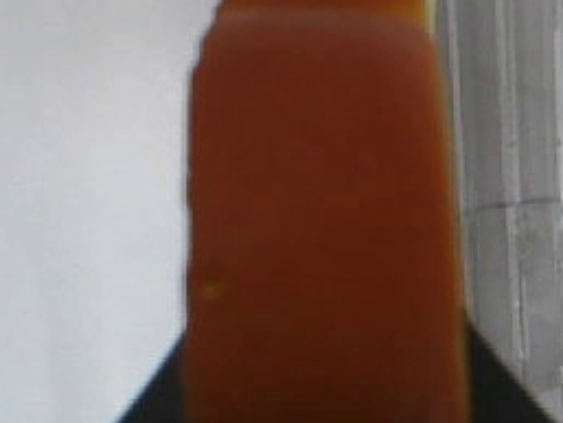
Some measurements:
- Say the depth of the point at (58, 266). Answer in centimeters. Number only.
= 26.4
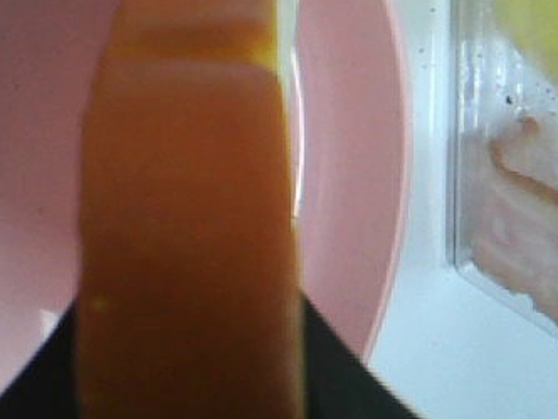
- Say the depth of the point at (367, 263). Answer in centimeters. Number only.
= 22.0
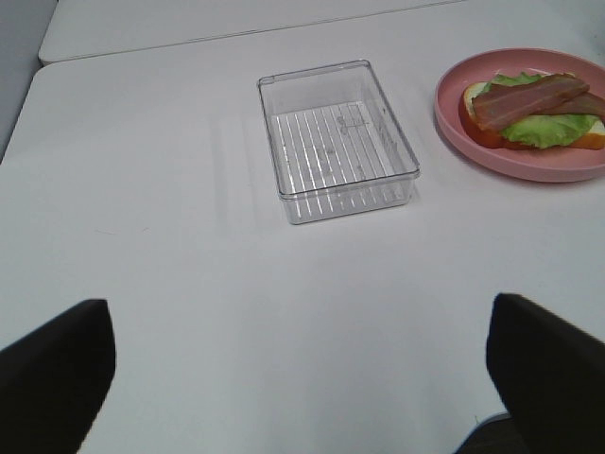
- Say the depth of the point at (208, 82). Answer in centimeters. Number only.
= 62.6
